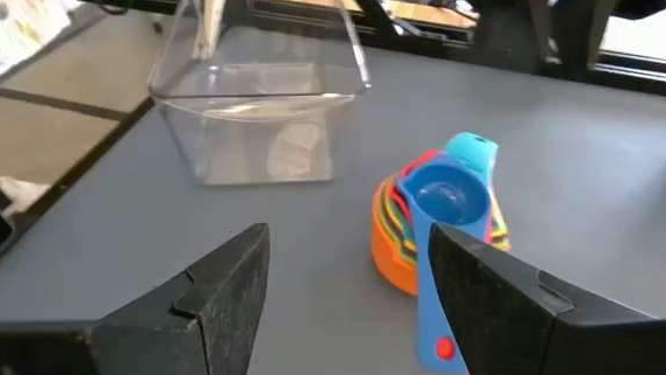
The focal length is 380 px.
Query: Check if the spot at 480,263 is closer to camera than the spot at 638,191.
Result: Yes
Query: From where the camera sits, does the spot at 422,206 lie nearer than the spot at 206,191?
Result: Yes
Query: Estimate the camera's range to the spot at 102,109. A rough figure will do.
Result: It's about 163 cm away.
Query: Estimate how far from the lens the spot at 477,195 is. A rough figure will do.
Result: 25 cm.
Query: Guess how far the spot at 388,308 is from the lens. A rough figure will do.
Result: It's 26 cm away.
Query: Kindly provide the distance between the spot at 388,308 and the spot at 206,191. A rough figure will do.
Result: I'd say 18 cm.
